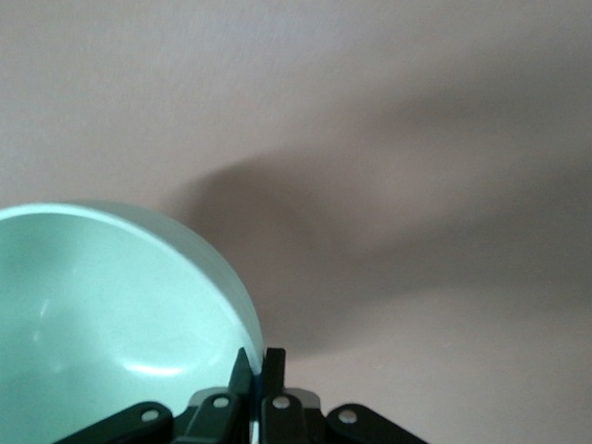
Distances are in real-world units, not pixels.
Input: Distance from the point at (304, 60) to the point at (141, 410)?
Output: 17.0 cm
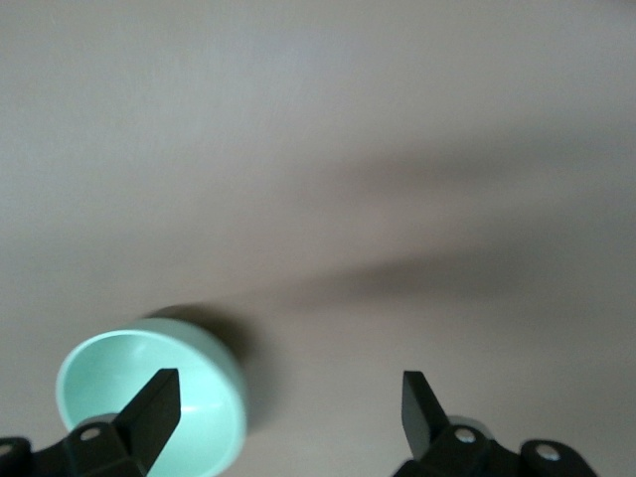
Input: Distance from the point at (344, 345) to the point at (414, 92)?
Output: 18.9 cm
